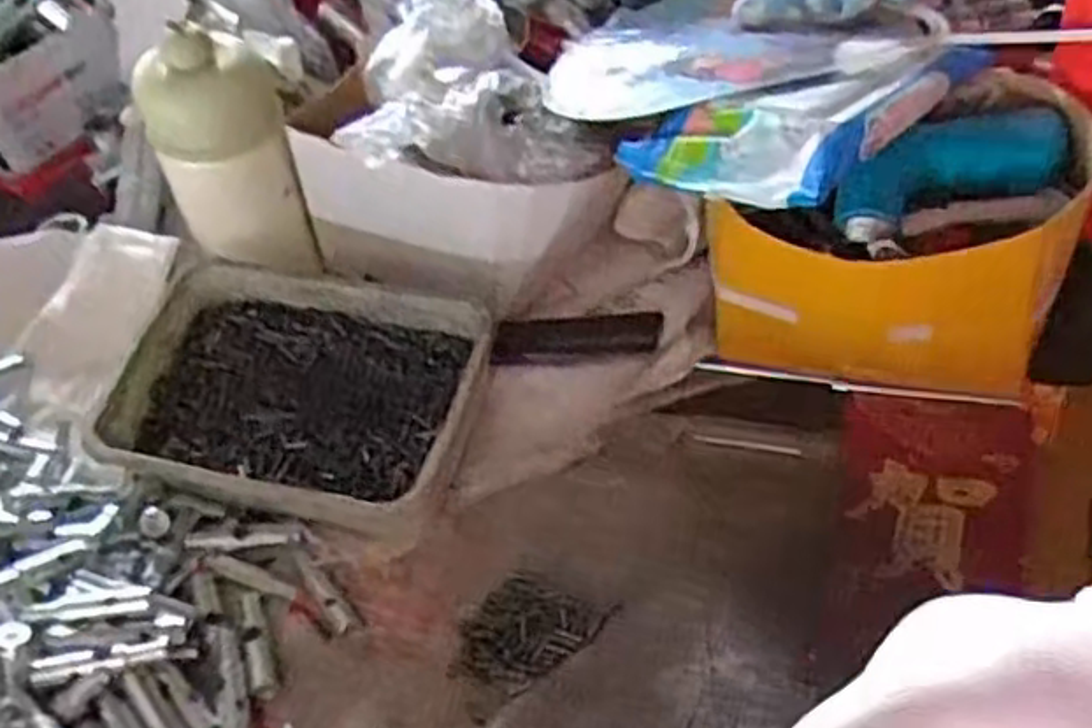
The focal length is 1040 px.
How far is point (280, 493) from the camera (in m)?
0.48
